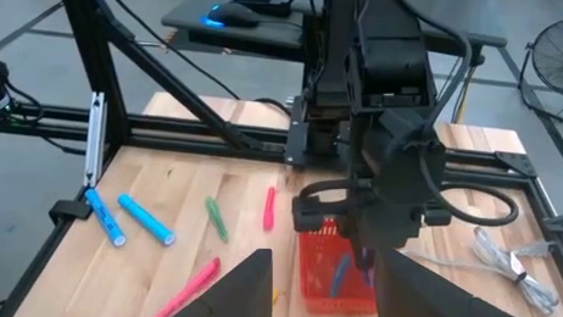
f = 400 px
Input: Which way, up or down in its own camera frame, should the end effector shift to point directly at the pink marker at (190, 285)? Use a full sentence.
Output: Aiming the end effector at the pink marker at (190, 285) requires, in the camera image, a move down.
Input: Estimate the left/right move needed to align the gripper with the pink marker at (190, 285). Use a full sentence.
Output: Seen from the wrist camera, the pink marker at (190, 285) is offset from the fingertips by 140 mm to the left.
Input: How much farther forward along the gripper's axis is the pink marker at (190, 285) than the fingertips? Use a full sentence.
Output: Only counting the approach direction, the pink marker at (190, 285) is forward of the fingertip plane by 349 mm.
